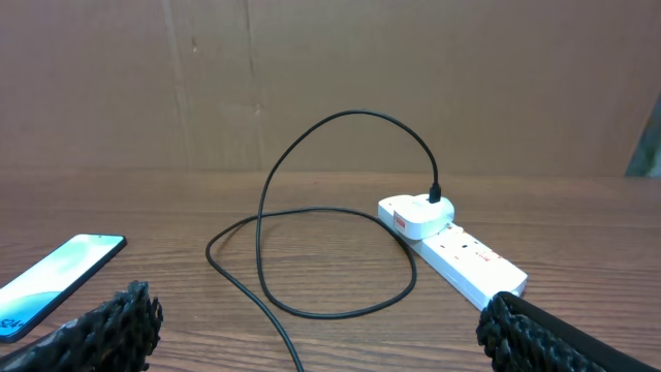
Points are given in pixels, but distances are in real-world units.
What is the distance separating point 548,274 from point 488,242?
0.245ft

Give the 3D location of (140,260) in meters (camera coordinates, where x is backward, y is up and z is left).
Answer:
(-0.407, -0.093, 0.228)

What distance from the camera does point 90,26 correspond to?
0.572 metres

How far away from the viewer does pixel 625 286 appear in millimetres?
352

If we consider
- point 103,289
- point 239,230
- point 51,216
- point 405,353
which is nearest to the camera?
point 405,353

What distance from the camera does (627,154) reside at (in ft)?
1.916

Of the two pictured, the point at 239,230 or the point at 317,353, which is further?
the point at 239,230

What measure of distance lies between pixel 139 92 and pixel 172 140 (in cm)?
10.1

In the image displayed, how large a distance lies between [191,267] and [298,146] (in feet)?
1.011

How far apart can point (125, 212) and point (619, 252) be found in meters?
0.676

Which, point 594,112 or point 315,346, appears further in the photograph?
point 594,112

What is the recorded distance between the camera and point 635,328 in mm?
305

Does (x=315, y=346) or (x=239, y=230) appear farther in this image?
(x=239, y=230)

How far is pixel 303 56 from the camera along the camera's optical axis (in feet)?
1.851

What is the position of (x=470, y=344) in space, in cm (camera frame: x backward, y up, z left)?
(-29.2, -14.0, -12.5)

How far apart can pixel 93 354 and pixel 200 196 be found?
0.513m

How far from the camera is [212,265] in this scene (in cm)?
38.6

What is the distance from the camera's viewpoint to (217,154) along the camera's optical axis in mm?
649

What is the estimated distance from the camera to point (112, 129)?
64.7cm

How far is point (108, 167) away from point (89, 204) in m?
0.168

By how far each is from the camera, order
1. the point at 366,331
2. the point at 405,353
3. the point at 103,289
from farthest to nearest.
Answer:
the point at 103,289
the point at 366,331
the point at 405,353

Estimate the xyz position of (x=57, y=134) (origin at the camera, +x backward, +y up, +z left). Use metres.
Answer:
(-0.662, 0.099, 0.539)

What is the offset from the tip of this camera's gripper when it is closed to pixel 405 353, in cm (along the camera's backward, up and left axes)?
(-19.1, -11.0, -6.7)

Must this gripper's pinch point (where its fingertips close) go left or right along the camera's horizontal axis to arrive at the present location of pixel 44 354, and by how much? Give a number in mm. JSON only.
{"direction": "left", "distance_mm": 51}

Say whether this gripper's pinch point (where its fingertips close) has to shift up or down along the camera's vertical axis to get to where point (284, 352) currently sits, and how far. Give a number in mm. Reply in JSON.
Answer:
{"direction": "down", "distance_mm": 111}

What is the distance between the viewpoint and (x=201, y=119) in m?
0.624

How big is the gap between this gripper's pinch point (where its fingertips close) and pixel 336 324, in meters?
0.241
